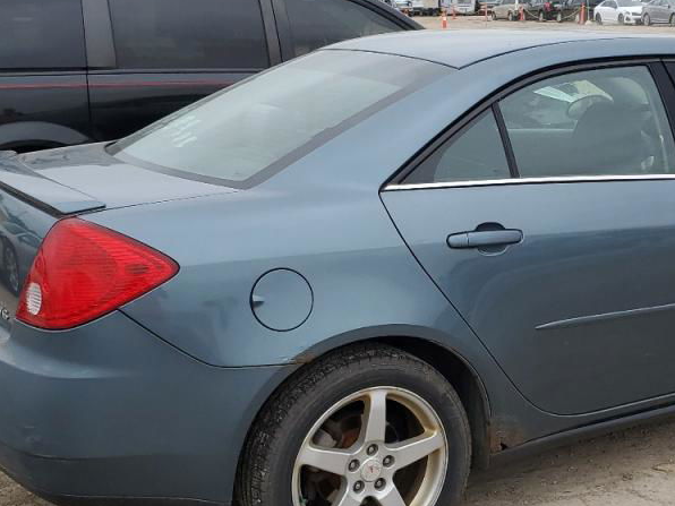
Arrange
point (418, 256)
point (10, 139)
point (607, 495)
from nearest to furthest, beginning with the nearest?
point (418, 256) < point (607, 495) < point (10, 139)

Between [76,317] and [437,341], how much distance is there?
1004 millimetres

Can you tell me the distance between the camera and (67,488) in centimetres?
309

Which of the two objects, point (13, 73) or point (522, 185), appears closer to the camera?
point (522, 185)

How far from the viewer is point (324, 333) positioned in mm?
3097

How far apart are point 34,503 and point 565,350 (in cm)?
190

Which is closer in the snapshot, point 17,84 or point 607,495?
point 607,495

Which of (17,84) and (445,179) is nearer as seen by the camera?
(445,179)

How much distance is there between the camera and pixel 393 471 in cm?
331

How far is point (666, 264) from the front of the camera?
3653mm

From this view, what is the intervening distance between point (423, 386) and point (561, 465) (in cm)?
111

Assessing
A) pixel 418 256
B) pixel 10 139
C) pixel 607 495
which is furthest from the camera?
pixel 10 139

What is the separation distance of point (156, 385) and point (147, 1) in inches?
180

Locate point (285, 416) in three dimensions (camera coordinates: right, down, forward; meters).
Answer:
(-0.14, 0.45, 3.11)

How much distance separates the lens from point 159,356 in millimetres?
3003

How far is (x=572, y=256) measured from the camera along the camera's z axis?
11.4ft

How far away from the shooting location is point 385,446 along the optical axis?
3.27 m

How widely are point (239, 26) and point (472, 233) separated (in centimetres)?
430

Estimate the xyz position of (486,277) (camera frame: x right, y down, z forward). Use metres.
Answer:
(0.44, 0.07, 3.35)

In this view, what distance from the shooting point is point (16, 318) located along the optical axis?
321cm

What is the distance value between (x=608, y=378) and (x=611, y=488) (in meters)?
0.49

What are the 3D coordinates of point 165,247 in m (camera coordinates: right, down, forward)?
(-0.45, -0.01, 3.05)

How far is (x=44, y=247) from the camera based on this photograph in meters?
3.12
